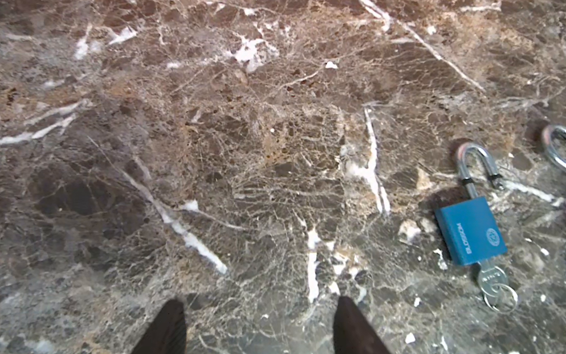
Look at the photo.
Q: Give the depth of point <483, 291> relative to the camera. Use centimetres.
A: 24.4
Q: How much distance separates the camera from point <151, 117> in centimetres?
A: 22.0
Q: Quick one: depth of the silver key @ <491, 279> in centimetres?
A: 24.6
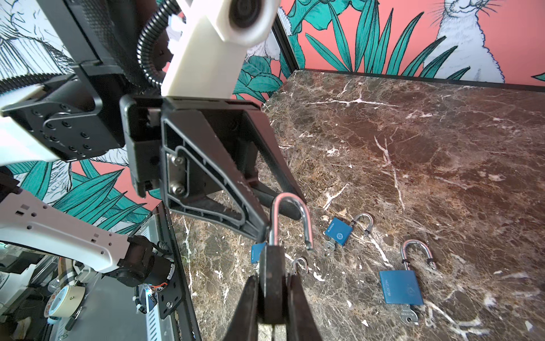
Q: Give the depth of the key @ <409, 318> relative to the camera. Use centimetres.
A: 25.0
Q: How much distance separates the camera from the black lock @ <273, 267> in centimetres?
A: 8.2
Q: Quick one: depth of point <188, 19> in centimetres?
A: 10.0
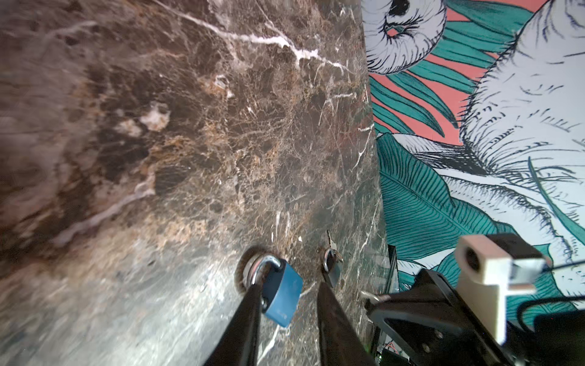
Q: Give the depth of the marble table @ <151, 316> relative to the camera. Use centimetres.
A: 11.5
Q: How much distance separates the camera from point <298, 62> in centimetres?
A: 23.0
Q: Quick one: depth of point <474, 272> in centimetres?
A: 18.5
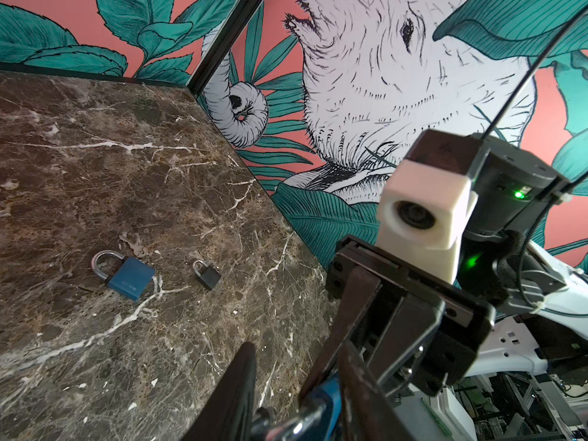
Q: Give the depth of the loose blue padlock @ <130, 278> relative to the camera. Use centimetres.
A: 32.4
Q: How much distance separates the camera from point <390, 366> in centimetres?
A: 12.8
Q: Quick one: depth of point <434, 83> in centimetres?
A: 53.9
